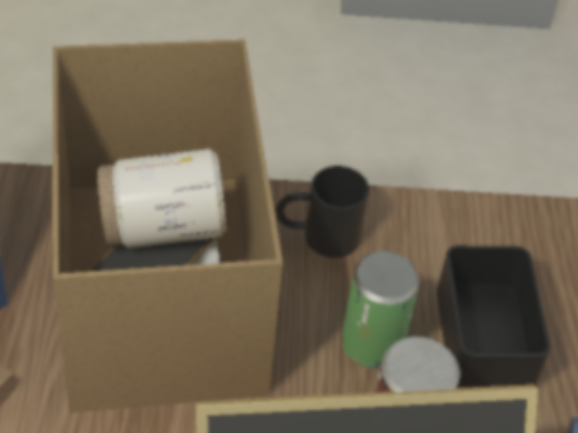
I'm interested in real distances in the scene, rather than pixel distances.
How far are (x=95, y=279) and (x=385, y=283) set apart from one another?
296 mm

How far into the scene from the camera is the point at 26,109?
263.2 centimetres

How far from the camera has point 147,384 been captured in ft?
3.936

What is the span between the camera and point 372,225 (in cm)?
140.3

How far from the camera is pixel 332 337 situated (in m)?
1.298

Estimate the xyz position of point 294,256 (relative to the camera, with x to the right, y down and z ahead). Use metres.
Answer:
(0.006, 0.045, 1.366)

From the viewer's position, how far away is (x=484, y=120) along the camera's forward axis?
106.61 inches

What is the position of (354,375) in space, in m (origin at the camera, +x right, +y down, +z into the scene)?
(0.068, 0.166, 1.269)

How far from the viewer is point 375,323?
1211 millimetres

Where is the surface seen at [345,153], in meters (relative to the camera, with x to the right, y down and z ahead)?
(0.122, -0.137, 2.613)

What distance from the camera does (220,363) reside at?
1.188 m

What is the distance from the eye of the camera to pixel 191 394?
48.16 inches

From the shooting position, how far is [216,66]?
128.7 cm
